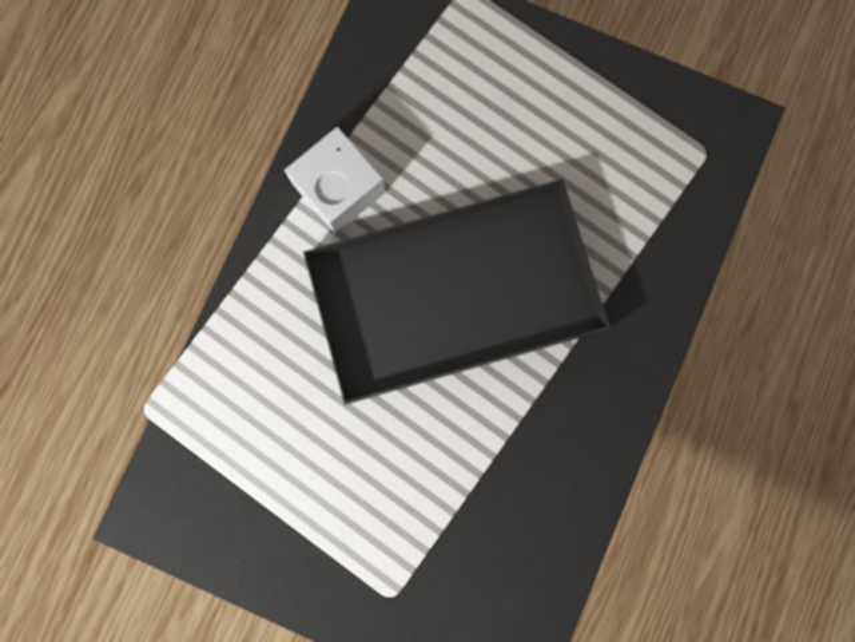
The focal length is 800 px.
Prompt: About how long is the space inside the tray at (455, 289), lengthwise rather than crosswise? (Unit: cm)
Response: 31.2

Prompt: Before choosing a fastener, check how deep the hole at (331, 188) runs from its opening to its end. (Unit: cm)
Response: 0.6

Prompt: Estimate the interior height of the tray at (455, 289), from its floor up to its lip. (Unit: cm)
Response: 3.4

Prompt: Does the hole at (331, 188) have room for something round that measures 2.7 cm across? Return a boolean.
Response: True

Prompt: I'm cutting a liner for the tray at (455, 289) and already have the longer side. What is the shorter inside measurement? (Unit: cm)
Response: 17.9

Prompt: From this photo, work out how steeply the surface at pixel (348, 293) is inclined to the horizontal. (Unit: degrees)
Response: 0

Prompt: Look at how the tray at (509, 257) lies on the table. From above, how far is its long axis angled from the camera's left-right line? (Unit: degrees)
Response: 16

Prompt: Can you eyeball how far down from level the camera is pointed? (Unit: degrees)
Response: 83

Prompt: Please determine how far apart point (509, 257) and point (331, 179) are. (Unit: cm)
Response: 23.0

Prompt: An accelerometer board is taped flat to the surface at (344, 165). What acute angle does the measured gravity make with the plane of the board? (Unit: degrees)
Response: 89

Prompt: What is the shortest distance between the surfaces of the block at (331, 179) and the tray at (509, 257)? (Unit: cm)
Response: 1.8

